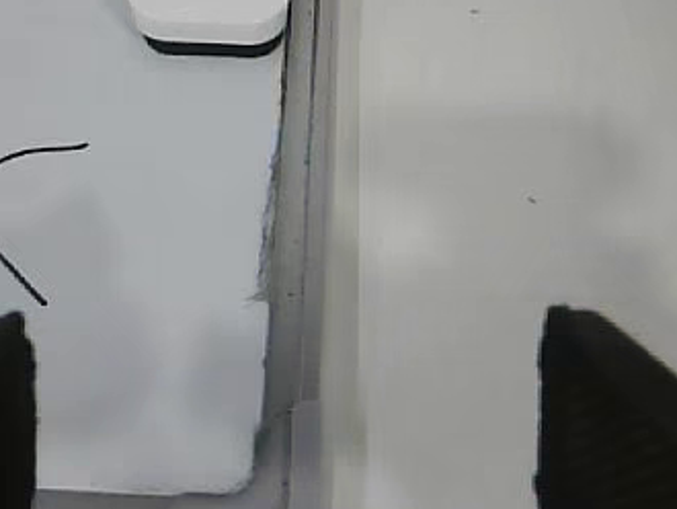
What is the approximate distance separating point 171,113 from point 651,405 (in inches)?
11.72

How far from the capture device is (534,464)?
1.075ft

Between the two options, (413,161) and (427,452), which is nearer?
(427,452)

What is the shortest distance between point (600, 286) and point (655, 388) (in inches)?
10.50

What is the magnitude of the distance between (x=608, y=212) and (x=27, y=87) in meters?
0.221

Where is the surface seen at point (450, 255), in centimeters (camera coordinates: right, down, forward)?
(4.0, 0.0, 36.1)

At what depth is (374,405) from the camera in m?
0.332

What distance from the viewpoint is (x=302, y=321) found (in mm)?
333

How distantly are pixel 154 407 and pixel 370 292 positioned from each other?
8.4cm

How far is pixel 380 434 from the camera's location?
1.075 ft

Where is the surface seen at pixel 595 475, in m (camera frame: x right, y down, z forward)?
(0.025, 0.022, 0.104)

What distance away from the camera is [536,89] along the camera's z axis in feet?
1.317

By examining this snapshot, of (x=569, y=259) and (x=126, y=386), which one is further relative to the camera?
(x=569, y=259)

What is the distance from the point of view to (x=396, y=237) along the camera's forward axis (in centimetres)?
36.3

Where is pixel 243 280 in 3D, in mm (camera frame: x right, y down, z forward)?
(-32, 9, 338)

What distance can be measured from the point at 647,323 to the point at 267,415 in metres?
0.135

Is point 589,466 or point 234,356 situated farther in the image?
point 234,356

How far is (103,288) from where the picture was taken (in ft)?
1.092

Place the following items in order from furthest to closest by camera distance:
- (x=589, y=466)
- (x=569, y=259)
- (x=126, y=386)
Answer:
(x=569, y=259) → (x=126, y=386) → (x=589, y=466)

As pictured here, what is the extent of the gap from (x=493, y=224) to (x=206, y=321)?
111 millimetres

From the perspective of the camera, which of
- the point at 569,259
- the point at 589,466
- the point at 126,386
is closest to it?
the point at 589,466

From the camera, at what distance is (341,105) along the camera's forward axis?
39.0 cm

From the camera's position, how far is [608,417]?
0.100m
